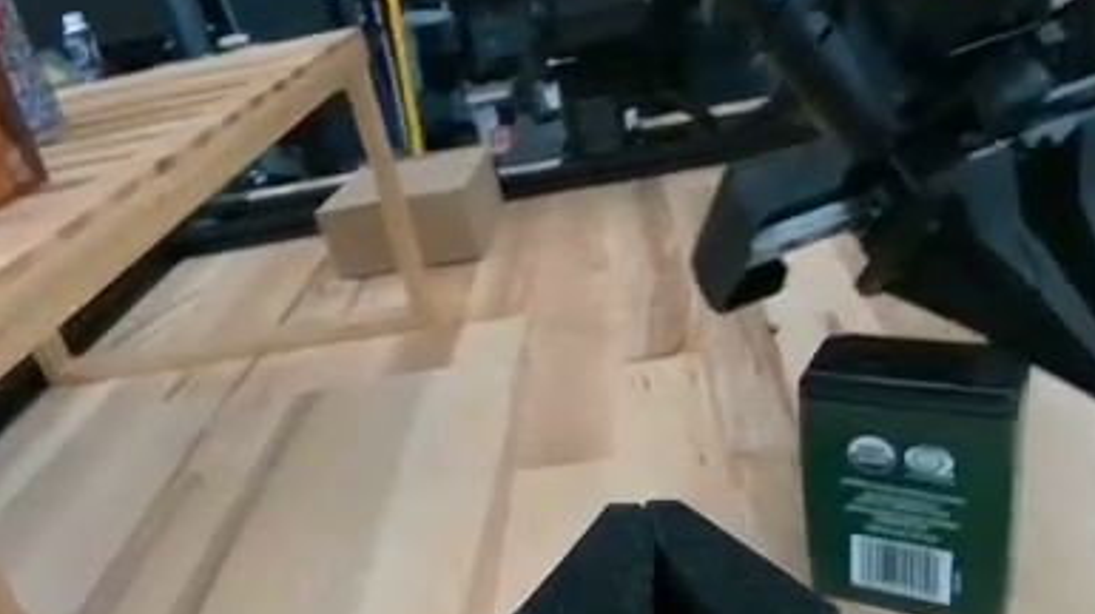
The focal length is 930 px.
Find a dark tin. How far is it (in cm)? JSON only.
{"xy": [908, 484], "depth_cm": 26.9}
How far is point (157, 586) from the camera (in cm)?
39.0
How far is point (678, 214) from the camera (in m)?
0.649
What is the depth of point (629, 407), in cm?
44.0
